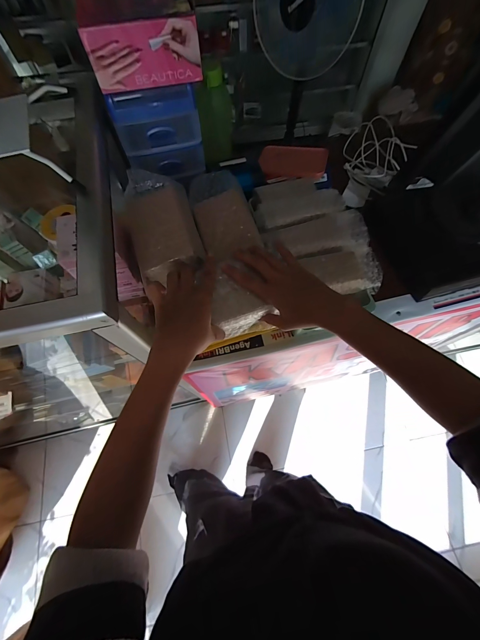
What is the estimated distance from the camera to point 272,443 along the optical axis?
118.8 cm

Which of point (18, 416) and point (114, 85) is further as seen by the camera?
point (18, 416)

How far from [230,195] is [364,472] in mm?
1189

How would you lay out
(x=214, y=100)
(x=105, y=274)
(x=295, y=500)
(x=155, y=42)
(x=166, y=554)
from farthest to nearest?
(x=166, y=554) > (x=214, y=100) > (x=295, y=500) > (x=155, y=42) > (x=105, y=274)

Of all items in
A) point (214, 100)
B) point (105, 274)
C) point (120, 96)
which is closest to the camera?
point (105, 274)

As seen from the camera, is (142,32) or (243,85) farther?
(243,85)

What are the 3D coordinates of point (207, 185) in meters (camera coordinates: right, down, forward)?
(-0.056, -0.231, 0.472)

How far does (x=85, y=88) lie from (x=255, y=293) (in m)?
0.384

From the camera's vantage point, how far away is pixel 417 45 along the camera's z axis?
161.1 cm

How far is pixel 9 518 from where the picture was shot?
3.487 feet

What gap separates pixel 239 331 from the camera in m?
0.435

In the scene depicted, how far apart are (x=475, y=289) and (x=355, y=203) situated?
1.009 feet

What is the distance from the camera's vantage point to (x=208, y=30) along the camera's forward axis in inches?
51.14

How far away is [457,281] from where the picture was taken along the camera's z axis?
536 mm

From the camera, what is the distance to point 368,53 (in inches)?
55.96

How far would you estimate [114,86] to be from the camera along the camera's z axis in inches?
14.29

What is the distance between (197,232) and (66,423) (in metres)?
1.030

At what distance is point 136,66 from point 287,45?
103.2cm

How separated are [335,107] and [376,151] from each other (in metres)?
1.496

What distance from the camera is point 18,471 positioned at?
115.1 centimetres

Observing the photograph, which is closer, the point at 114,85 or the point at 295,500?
the point at 114,85

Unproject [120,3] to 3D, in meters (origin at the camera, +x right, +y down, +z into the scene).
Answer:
(-0.170, -0.450, 0.390)

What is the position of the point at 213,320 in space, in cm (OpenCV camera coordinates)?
(-3.6, 0.0, 36.9)
